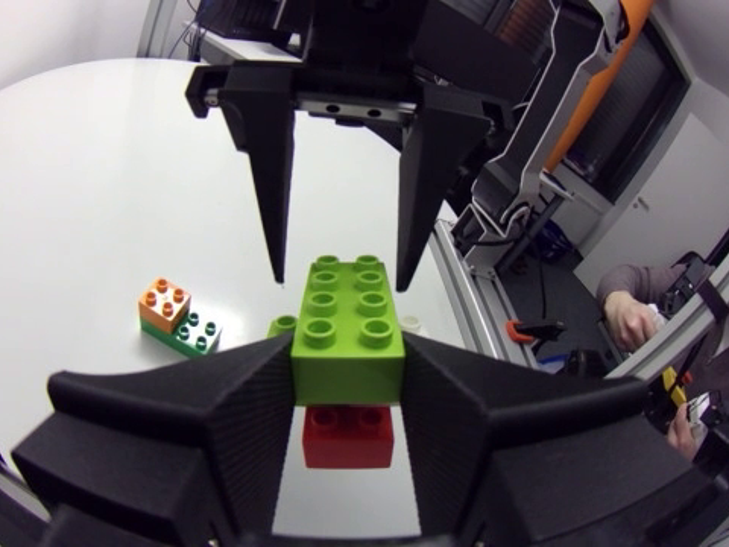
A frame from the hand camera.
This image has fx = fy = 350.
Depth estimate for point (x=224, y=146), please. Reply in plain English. The depth is 47.4 centimeters.
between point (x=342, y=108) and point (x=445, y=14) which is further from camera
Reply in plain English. Probably point (x=445, y=14).
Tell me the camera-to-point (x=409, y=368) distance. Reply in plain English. It's about 9.0 centimeters away.
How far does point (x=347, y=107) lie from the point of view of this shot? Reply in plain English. Roughly 14.8 centimeters.
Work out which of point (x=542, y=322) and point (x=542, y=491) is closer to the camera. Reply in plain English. Point (x=542, y=491) is nearer.
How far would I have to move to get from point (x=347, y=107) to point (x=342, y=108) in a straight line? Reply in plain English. Just about 0.3 centimeters.
